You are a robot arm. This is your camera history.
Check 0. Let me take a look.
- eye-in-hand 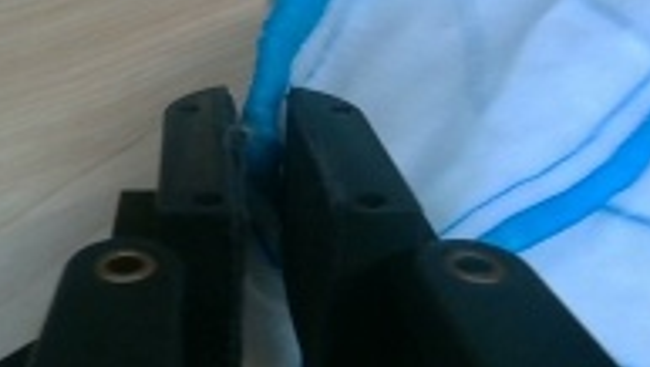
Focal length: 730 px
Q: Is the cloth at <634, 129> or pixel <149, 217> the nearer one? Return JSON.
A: {"value": "pixel <149, 217>"}
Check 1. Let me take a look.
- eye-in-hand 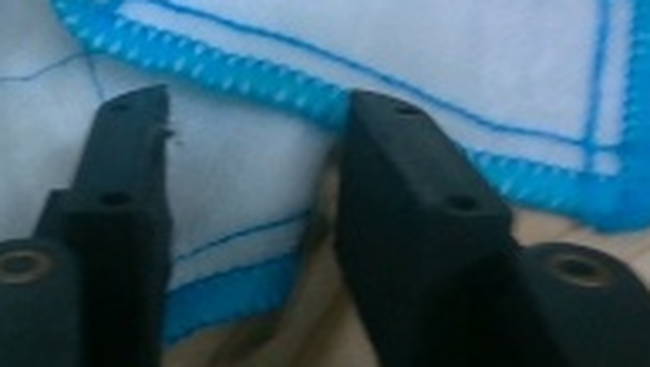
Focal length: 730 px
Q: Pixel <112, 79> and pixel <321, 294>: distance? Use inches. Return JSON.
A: {"value_in": 1.6}
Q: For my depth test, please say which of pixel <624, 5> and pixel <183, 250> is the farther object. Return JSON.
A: {"value": "pixel <624, 5>"}
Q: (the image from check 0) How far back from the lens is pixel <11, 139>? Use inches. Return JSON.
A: {"value_in": 6.2}
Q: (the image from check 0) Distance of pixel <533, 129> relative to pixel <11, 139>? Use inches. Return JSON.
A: {"value_in": 4.4}
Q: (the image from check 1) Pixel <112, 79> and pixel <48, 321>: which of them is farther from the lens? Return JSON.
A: {"value": "pixel <112, 79>"}
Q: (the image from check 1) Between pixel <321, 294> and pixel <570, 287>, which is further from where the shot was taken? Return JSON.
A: {"value": "pixel <321, 294>"}
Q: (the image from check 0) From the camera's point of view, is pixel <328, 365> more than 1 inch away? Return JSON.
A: {"value": true}
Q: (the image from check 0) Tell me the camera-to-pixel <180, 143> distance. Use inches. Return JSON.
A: {"value_in": 3.7}
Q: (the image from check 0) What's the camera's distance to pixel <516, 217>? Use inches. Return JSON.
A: {"value_in": 5.7}
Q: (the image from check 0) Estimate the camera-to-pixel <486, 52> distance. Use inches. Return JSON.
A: {"value_in": 6.8}
